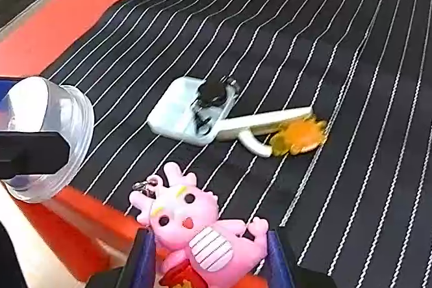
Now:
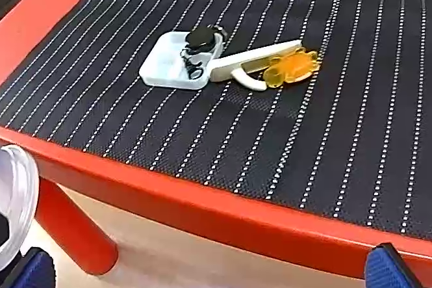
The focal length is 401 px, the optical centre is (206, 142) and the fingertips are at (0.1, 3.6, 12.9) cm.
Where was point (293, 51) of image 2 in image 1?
[303, 119]
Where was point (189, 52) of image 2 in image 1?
[199, 105]
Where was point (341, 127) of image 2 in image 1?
[338, 205]
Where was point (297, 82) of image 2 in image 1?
[302, 153]
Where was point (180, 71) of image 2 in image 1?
[188, 124]
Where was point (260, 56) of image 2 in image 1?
[269, 121]
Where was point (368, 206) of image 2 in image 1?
out of view
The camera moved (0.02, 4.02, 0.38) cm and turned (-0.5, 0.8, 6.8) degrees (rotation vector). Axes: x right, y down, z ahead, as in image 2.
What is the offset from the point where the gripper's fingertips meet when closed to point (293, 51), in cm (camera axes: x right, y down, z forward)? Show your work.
Match in image 1: (303, 119)
Lens distortion: small
With the camera's turn undone = (303, 119) rotated by (0.5, -0.8, -6.8) degrees = (294, 105)
Parallax in y = 105 - 51 = 54 px
Pixels from centre = 105 - 142 = -37 px
Depth = (focal length × move down - pixels from centre × move ahead) / parallax = (401 × 4.02 - (-37) × 0.38) / 54 = (1612.02 - (-14.06)) / 54 = 1626.08 / 54 = 30.1 cm
Right of the camera ≈ 6.7 cm
Down from the camera ≈ -7.0 cm
Offset = (right, down, depth) - fingertips = (6.7, -7.0, 30.1) - (0.1, 3.6, 12.9) = (6.6, -10.6, 17.2) cm
If I closed now, would that point be between the fingertips? no
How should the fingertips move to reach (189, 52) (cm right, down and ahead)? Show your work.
Match in image 1: (199, 105)
Lens distortion: small
With the camera's turn undone = (199, 105) rotated by (0.5, -0.8, -6.8) degrees = (189, 103)
Parallax in y = 103 - 52 = 51 px
Pixels from centre = 103 - 142 = -39 px
Depth = (focal length × move down - pixels from centre × move ahead) / parallax = (401 × 4.02 - (-39) × 0.38) / 51 = (1612.02 - (-14.82)) / 51 = 1626.84 / 51 = 31.9 cm
Right of the camera ≈ -1.4 cm
Down from the camera ≈ -7.3 cm
Offset = (right, down, depth) - fingertips = (-1.4, -7.3, 31.9) - (0.1, 3.6, 12.9) = (-1.5, -10.9, 19.0) cm
If I closed now, would that point be between the fingertips? no
